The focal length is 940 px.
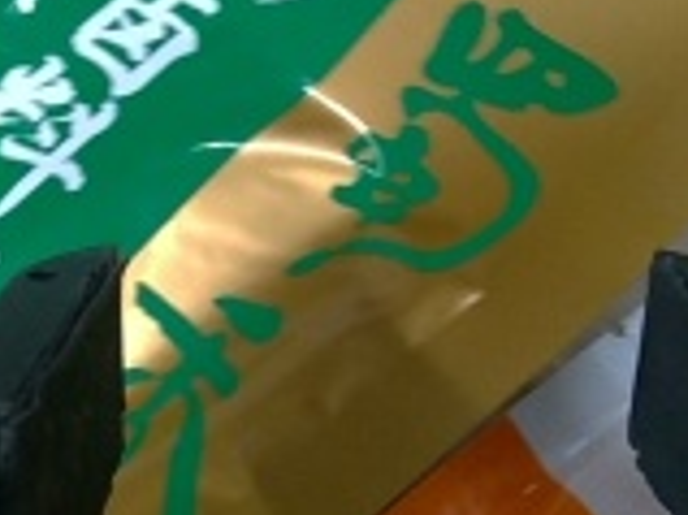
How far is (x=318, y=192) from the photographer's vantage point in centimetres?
13.8

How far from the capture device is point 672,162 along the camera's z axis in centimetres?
12.5

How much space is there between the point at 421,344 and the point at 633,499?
32 mm

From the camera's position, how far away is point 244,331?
13.4 centimetres

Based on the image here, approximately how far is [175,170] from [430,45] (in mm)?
43

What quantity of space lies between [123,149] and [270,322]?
39 millimetres

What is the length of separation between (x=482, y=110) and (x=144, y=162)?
0.05 metres

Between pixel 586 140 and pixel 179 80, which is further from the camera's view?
pixel 179 80

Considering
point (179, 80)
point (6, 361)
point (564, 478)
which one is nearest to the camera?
point (6, 361)

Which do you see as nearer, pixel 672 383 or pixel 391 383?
pixel 672 383

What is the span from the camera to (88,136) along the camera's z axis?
0.15 metres

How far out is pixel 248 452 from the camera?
125mm

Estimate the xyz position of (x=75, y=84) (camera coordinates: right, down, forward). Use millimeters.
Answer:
(-45, -29, 153)

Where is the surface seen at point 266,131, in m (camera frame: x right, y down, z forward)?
(-0.012, -0.019, 0.144)

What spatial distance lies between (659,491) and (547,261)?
31 mm

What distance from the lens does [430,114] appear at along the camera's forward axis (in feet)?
0.45

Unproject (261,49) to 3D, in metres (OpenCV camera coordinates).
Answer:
(-0.013, -0.033, 0.149)

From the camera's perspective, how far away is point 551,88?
0.13m

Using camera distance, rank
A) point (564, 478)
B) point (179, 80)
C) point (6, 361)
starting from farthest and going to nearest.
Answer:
1. point (179, 80)
2. point (564, 478)
3. point (6, 361)

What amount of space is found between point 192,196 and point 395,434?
0.160 feet

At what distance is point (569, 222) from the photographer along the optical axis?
4.97 inches

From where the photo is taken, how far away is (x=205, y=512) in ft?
0.40
